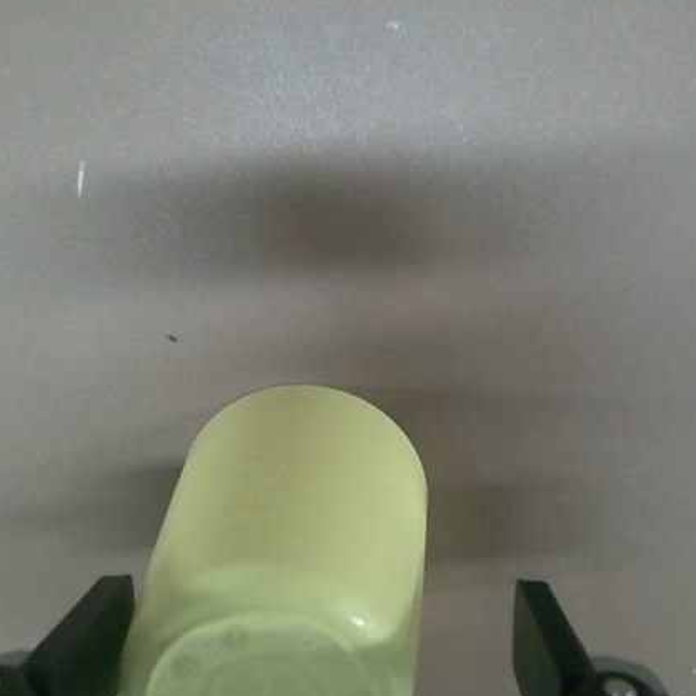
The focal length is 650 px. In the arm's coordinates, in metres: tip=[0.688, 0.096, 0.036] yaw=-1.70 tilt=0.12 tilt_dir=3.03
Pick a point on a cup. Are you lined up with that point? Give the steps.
Cup: pixel (295, 575)
Going straight down, the gripper lands at: (331, 595)
Offset right in the picture ≈ -0.004 m
Offset up in the picture ≈ 0.030 m
Picture right, in the arm's axes = (cos(yaw), sin(yaw)) = (cos(-1.70), sin(-1.70)) = (-0.129, -0.992)
Picture up, in the arm's axes = (-sin(yaw), cos(yaw)) = (0.992, -0.129)
Move = offset right × picture right + offset up × picture up = -0.004 × (-0.129, -0.992) + 0.030 × (0.992, -0.129) = (0.030, 0.000) m
Target = tip + move = (0.688, 0.096) + (0.030, 0.000) = (0.718, 0.096) m
Distance to move = √(0.030² + 0.000²) = 0.030 m
Lined up (within 0.02 m)? 0.030 ≥ 0.02, so no
